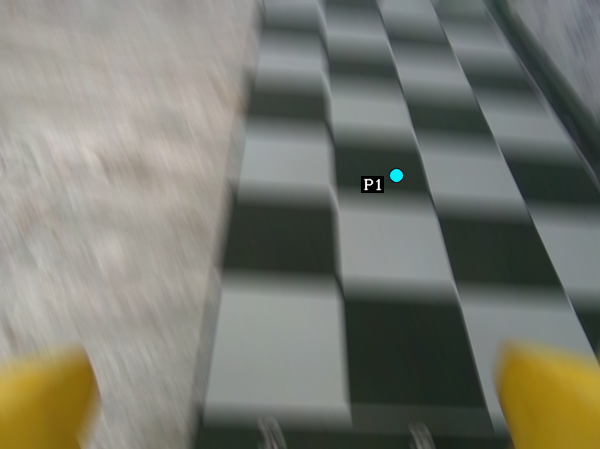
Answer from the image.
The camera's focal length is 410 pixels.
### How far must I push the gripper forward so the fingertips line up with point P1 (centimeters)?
9.4 centimetres ahead.

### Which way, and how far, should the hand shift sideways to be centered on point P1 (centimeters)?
That's 4.3 centimetres right.

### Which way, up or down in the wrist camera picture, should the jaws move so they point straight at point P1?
Up from the camera's view.

